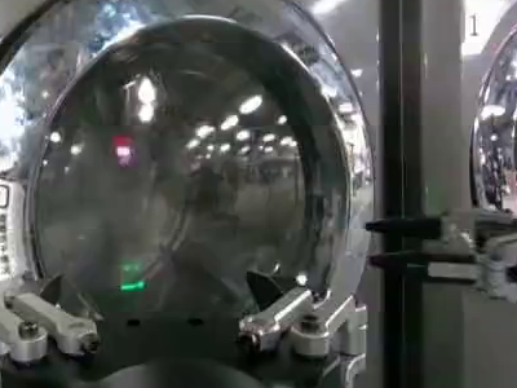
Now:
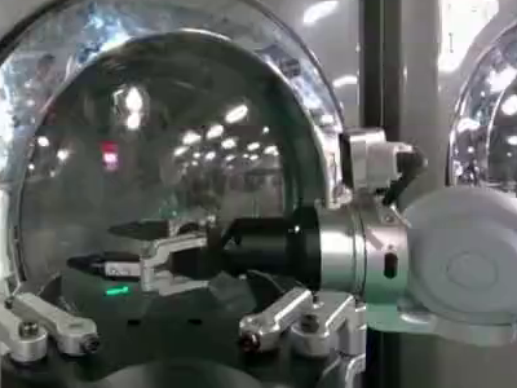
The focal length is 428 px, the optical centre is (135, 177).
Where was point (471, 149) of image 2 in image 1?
[494, 137]
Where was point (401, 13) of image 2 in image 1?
out of view
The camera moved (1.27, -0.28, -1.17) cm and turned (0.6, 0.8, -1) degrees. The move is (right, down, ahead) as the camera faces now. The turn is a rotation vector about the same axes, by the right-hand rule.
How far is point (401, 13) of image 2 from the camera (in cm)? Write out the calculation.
Match in image 1: out of view, so can't triangulate
Depth ~ 65.4 cm
